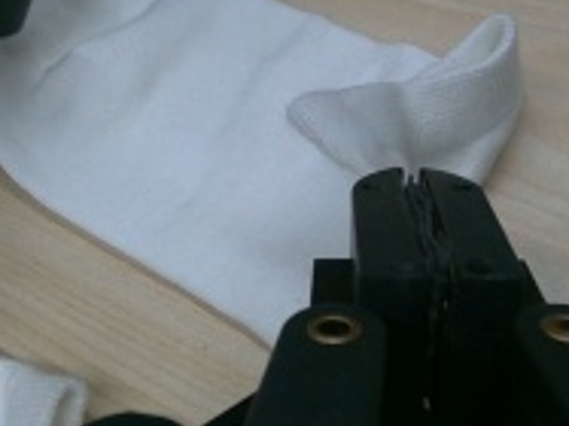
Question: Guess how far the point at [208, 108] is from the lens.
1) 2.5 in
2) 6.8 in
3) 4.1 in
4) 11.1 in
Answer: 2)

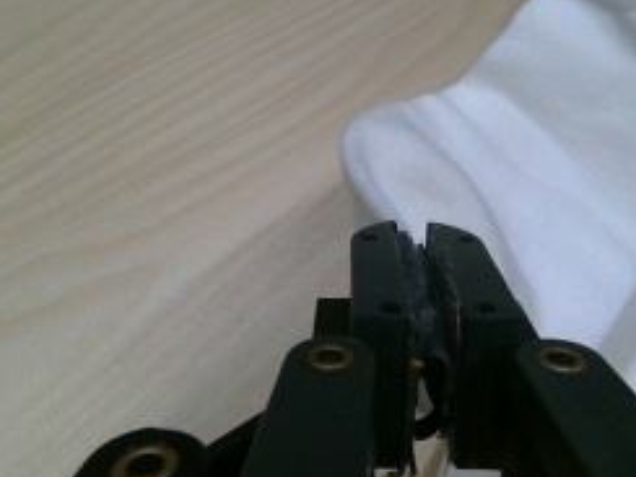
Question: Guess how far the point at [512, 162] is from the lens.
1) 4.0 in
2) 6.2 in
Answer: 2)

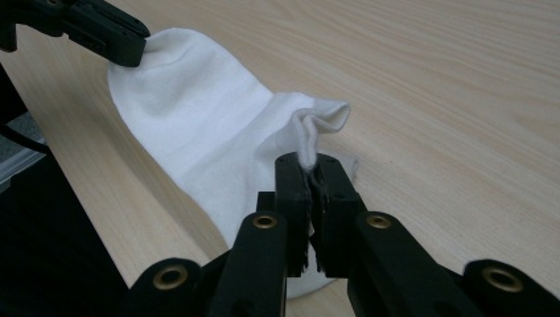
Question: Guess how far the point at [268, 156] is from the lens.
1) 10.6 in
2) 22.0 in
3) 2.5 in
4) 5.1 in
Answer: 4)

